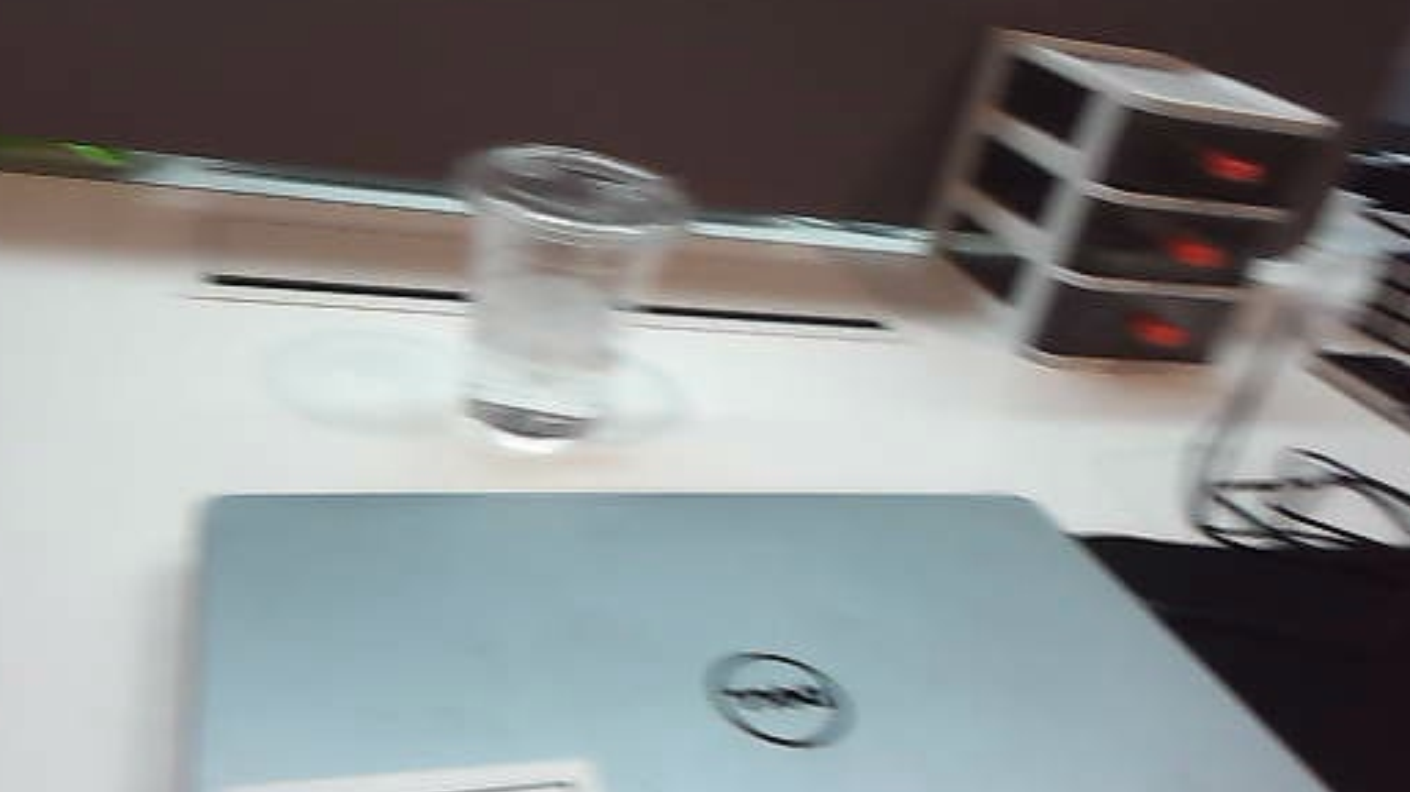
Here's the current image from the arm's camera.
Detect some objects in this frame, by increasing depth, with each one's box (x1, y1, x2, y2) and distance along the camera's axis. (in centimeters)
- clear glass cup: [456, 146, 690, 446]; 46.1 cm
- small drawer organizer: [935, 30, 1341, 363]; 67.2 cm

